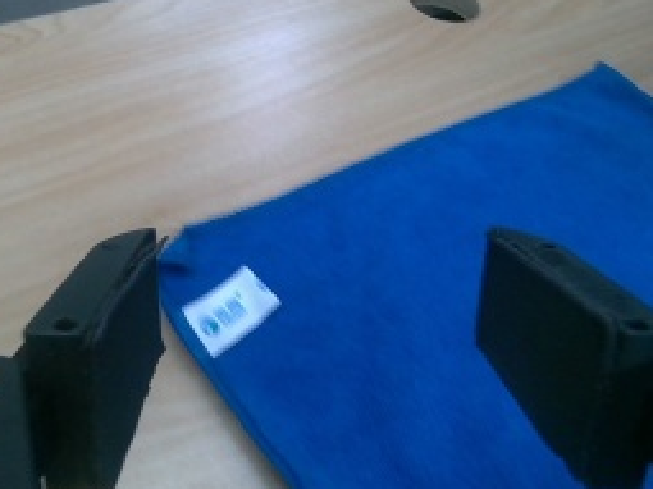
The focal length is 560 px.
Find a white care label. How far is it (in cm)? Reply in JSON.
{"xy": [229, 311], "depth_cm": 21.3}
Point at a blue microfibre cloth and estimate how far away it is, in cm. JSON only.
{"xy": [362, 387], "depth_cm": 19.8}
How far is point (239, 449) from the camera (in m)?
0.185
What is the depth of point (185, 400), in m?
0.193
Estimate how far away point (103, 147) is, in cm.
26.3
